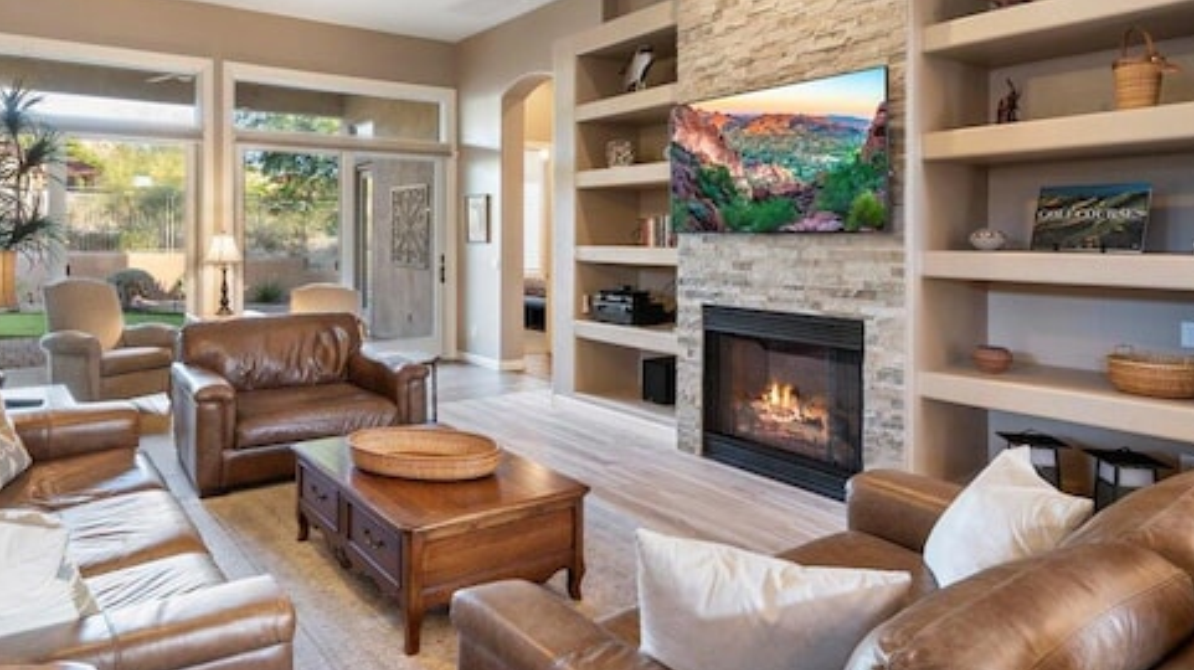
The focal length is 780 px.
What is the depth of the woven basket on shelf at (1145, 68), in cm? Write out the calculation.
Endpoints: (1139, 27), (1139, 108)
Physical span ≈ 33.6 cm
Span in the image = 108 - 27 = 81 px
Depth = focal length × physical span / span in the image = 780 × 33.6 / 81 = 323.6 cm
